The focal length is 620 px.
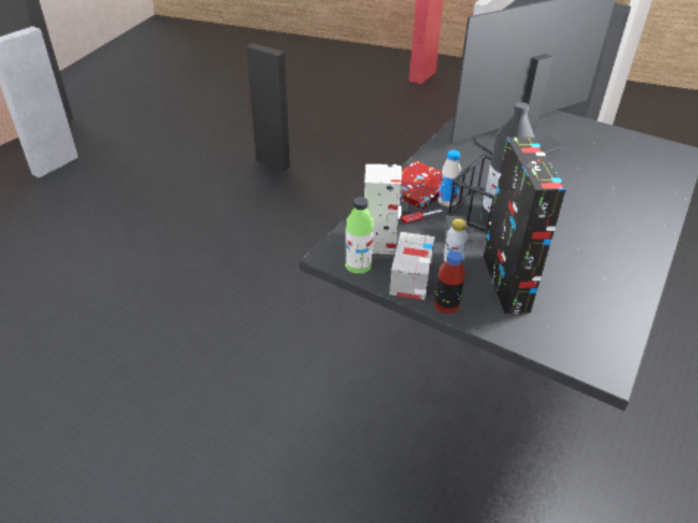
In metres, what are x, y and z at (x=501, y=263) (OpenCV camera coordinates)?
(0.322, 0.004, 1.285)

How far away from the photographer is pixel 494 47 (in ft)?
5.04

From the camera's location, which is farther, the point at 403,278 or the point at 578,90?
the point at 578,90

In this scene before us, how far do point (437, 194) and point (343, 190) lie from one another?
139.4 cm

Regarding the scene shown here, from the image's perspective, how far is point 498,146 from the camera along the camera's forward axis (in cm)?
138.1

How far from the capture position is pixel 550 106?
5.900 feet

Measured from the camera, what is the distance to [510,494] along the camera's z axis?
1772 millimetres

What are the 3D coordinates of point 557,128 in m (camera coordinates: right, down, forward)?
(0.660, -0.421, 1.913)

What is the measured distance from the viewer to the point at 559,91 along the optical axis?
178.1cm

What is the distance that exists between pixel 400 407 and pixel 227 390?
1.867 feet

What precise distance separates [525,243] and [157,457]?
1289 millimetres

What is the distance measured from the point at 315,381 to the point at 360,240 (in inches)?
35.22

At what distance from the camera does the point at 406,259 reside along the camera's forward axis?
1296 mm

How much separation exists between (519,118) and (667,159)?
719mm

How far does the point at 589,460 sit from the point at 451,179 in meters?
0.99

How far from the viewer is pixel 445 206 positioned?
157.5cm

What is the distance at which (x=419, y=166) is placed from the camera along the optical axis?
5.516ft

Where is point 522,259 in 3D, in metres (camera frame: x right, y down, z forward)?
(0.337, -0.005, 1.183)

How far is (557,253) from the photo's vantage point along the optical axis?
1.44m
